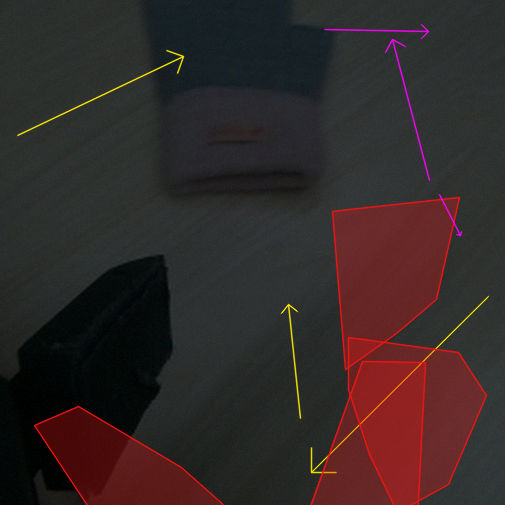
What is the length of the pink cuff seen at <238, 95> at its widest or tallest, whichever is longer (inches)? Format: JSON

{"result_in": 3.1}

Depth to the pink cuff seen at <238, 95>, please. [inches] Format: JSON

{"result_in": 9.3}

